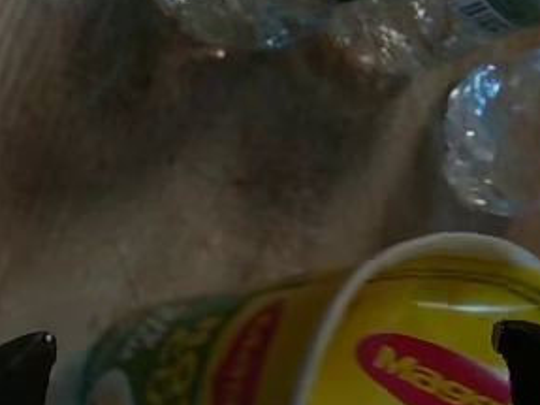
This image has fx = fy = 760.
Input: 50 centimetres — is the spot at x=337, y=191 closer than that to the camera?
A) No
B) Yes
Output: B
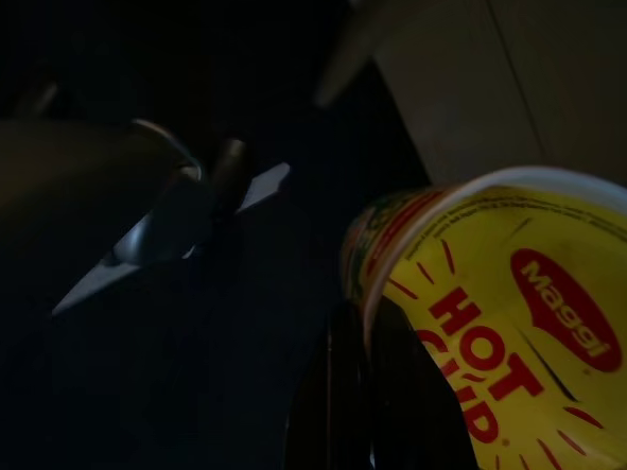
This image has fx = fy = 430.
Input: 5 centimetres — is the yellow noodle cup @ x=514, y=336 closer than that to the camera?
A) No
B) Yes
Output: A
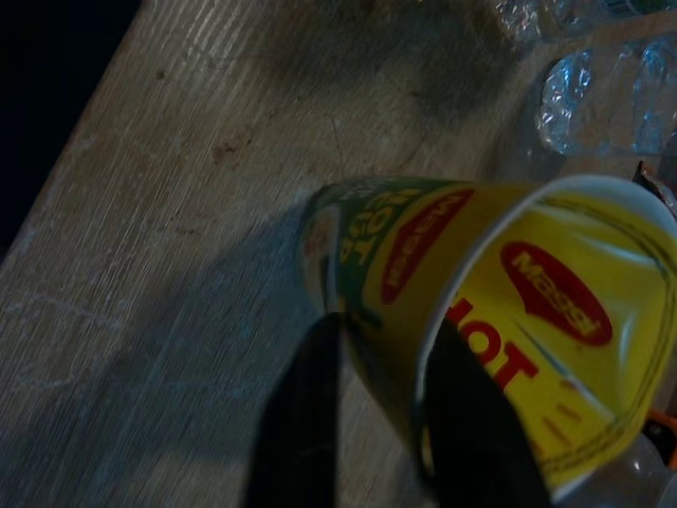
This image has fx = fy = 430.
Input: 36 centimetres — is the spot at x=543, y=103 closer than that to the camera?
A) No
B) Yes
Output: B
